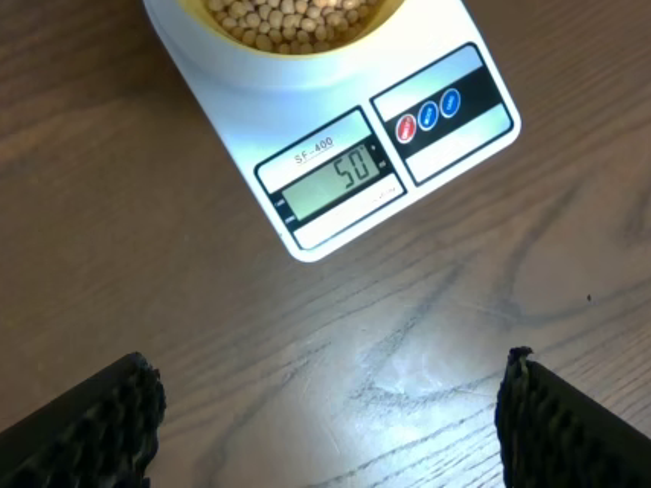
Distance from the claw tips to the scale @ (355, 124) is estimated at 8 in.
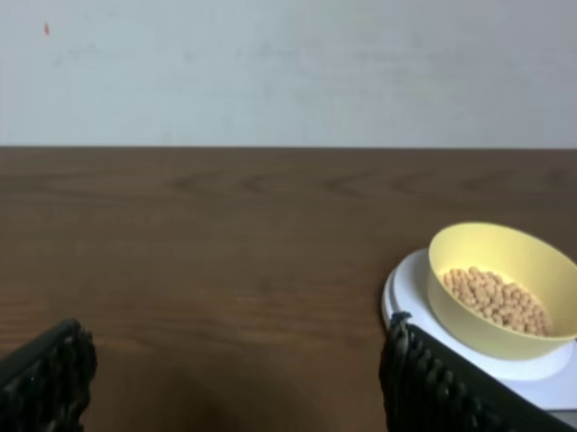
Distance from the claw tips to the pale-yellow bowl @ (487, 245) is estimated at 14 in.
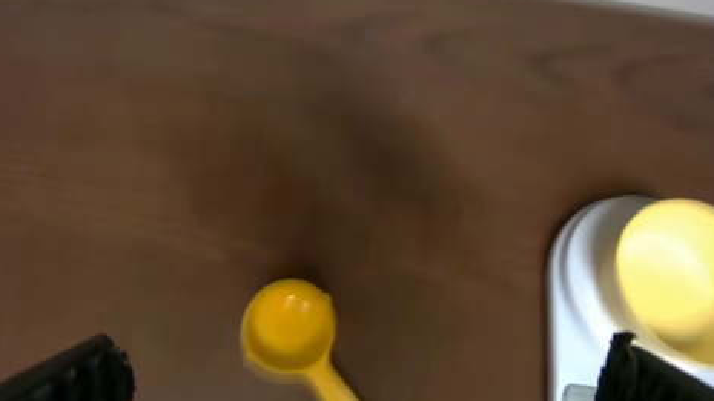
Distance from the claw tips to the scale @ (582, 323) is estimated at 13 in.
